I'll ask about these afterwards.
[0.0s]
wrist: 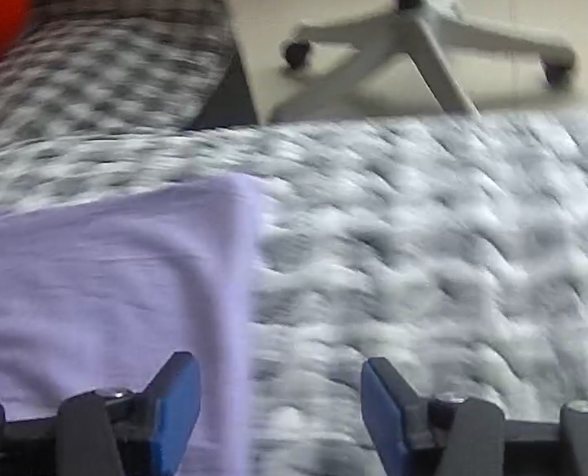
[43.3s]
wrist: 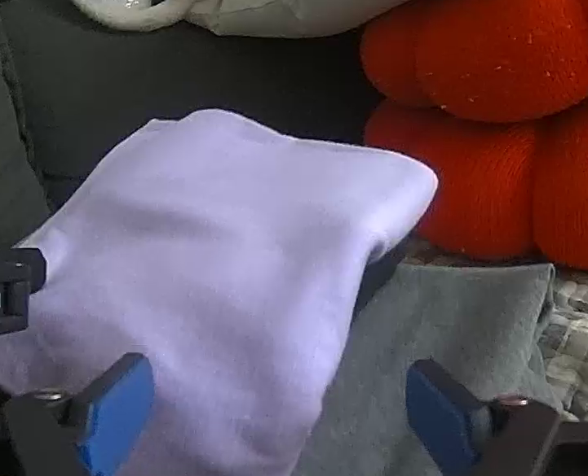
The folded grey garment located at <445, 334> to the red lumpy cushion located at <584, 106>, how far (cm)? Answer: 28.4
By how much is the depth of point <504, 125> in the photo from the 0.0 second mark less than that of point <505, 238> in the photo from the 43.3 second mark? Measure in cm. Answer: 12.0
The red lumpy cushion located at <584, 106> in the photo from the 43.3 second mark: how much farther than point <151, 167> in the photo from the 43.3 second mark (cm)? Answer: 14.8
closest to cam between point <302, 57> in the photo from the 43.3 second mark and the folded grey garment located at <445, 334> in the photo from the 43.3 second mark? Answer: folded grey garment located at <445, 334> in the photo from the 43.3 second mark
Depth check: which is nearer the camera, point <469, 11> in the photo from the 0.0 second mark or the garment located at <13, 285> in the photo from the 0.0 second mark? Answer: garment located at <13, 285> in the photo from the 0.0 second mark
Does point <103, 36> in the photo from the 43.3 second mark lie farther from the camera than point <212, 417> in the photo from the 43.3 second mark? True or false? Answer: true
